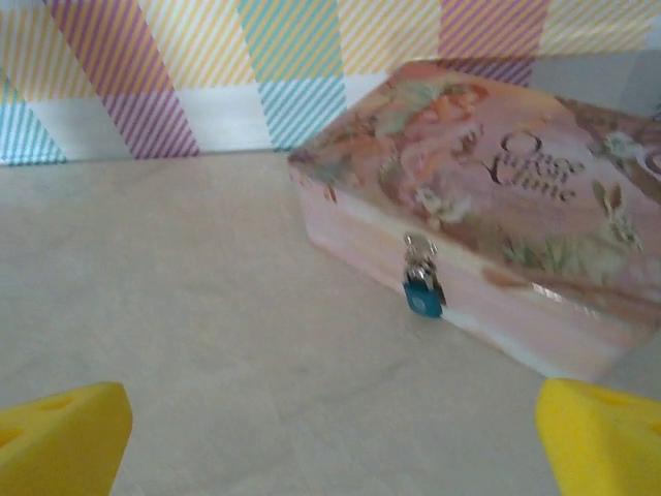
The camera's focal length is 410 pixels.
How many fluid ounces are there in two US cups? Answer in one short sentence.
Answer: There are 16 US fluid ounces in two US cups.
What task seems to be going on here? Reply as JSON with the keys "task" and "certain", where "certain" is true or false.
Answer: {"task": "approaching a closed box with a small lock on its front, perhaps to unlock or open it", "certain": false}
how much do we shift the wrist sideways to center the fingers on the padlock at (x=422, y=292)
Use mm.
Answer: right 63 mm
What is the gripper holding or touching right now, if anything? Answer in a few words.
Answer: Nothing; its jaws are empty
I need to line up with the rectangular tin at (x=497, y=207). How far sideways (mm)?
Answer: right 103 mm
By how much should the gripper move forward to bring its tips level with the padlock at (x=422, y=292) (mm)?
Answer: roughly 166 mm
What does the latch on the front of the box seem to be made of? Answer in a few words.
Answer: Shiny silver-coloured metal
